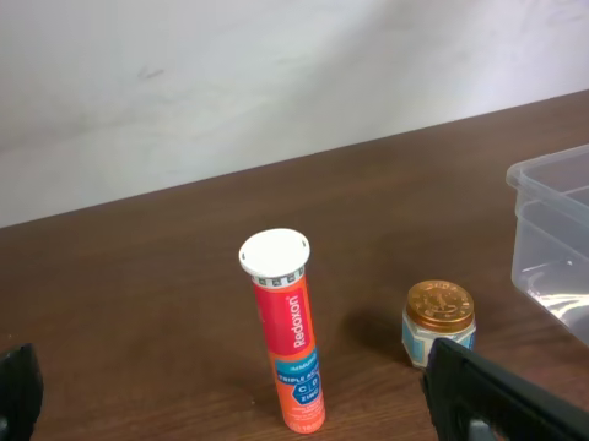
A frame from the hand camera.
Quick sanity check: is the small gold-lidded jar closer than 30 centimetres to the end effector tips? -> Yes
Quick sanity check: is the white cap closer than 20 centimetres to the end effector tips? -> Yes
